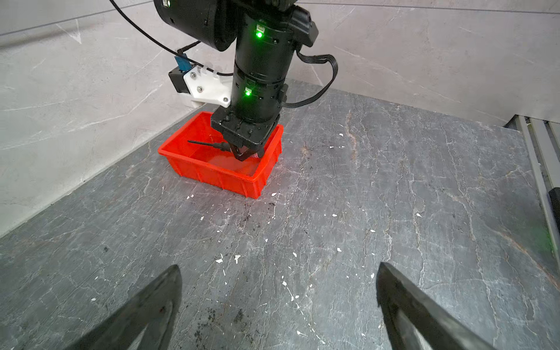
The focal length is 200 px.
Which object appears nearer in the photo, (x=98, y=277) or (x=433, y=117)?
(x=98, y=277)

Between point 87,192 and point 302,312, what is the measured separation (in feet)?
1.45

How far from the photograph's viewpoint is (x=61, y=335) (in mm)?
229

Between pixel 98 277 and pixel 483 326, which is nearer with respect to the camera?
pixel 483 326

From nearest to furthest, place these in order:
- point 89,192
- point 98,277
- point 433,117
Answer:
point 98,277, point 89,192, point 433,117

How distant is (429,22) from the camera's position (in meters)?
0.47

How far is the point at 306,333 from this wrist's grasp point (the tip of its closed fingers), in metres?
0.17

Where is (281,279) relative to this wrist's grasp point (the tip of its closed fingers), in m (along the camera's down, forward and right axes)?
(0.084, 0.158, 0.003)

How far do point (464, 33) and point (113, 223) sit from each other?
809mm

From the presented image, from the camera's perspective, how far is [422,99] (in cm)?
56.4

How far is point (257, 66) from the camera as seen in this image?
0.19 m

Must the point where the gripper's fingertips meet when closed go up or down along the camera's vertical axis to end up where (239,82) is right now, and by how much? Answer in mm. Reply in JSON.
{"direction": "up", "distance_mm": 135}

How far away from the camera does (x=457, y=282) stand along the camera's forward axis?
0.778 feet

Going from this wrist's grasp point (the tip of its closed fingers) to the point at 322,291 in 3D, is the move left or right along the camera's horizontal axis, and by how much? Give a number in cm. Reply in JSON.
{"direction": "right", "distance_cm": 5.3}

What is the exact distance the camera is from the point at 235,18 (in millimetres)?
174

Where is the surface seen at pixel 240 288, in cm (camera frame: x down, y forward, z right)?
(14.3, 24.9, -5.1)

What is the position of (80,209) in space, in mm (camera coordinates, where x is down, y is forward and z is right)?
(71, 352, -361)

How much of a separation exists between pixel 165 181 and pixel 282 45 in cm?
33.1

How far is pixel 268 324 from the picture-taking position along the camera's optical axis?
0.22 metres

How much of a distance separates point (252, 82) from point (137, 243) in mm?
287

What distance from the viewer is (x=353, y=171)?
36.6 centimetres

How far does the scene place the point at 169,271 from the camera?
0.09 meters

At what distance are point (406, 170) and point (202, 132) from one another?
0.42 metres

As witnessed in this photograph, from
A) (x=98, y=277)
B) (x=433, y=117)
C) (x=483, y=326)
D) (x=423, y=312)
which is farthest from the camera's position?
(x=433, y=117)

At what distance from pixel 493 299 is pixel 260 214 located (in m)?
0.30

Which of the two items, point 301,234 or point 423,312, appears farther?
point 301,234

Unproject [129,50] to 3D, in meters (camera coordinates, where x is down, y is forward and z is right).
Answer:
(-0.234, 0.421, -0.324)
